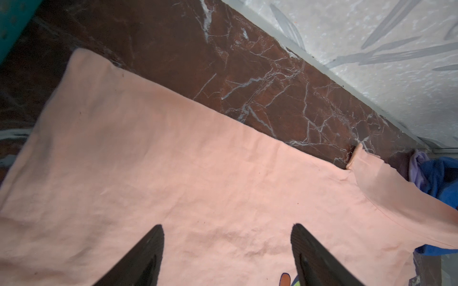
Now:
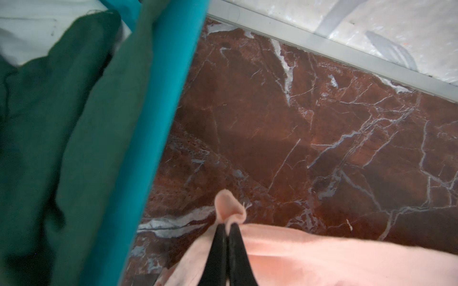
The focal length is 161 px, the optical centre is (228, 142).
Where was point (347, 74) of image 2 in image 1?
[256, 32]
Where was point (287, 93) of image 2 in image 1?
[205, 31]
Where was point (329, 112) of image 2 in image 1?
[241, 58]
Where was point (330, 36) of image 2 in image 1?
[246, 3]
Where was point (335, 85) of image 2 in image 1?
[247, 37]
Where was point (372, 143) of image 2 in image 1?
[272, 89]
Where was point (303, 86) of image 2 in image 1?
[220, 30]
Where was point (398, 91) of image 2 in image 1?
[290, 55]
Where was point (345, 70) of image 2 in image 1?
[254, 28]
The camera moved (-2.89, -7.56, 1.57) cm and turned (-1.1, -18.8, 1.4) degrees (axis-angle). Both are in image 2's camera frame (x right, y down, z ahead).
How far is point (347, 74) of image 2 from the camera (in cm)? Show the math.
Same point in image 1: (256, 32)
Lens distortion: small, but non-square pixels can throw off triangulation
Estimated depth ~ 17.6 cm
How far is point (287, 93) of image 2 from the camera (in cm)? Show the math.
Same point in image 1: (205, 31)
Lens distortion: small, but non-square pixels can throw off triangulation
Estimated depth ~ 16.6 cm
